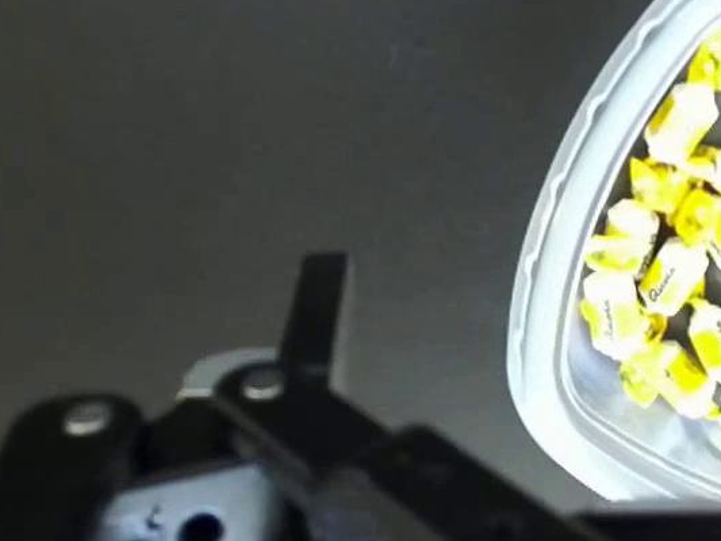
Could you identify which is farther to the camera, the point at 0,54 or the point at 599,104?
the point at 0,54

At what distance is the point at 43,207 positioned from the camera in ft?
1.140

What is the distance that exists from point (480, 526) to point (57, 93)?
0.281 m

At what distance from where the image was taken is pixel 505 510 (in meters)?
0.088

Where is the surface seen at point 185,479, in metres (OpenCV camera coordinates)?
(-0.019, 0.023, 0.115)

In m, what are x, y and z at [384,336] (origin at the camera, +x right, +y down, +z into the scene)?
(0.009, 0.022, 0.343)

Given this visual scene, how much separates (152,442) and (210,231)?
0.744ft

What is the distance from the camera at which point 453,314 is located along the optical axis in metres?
0.336

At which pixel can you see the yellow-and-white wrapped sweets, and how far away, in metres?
(718, 230), 0.286 metres

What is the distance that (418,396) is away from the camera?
1.144 feet

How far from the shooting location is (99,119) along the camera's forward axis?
0.333 metres

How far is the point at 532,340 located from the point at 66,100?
17.4 centimetres

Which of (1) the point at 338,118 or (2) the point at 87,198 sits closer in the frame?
(1) the point at 338,118

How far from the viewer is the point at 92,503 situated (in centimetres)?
9.9

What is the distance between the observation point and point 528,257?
0.267 meters

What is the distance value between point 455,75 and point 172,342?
0.138 m

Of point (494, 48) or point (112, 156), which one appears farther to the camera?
point (112, 156)

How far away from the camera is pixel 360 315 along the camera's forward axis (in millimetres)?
342
